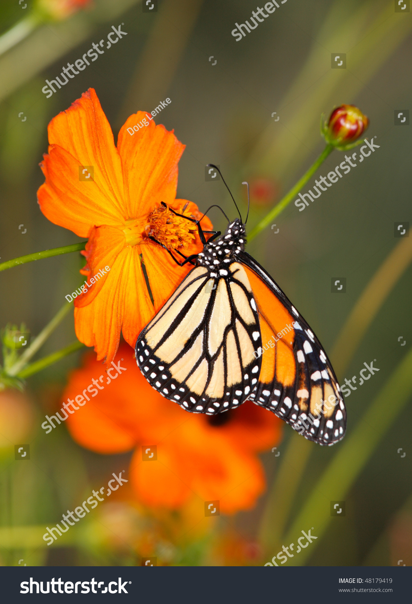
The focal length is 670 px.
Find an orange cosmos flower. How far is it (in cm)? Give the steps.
Pixel: (117, 216)
Endpoints: (90, 88), (134, 344)
Span in the image = sqrt((134 - 90)**2 + (344 - 88)**2) = 260 px
Real span ~ 5.7 cm
Depth = focal length * real span / span in the image = 670 * 5.7 / 260 = 14.7 cm
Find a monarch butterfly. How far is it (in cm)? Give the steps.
Pixel: (239, 343)
Endpoints: (159, 244), (341, 437)
Span in the image = sqrt((341 - 159)**2 + (437 - 244)**2) = 265 px
Real span ~ 6.5 cm
Depth = focal length * real span / span in the image = 670 * 6.5 / 265 = 16.4 cm
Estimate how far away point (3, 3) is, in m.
0.19
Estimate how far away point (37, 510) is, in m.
0.20
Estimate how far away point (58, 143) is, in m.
0.14
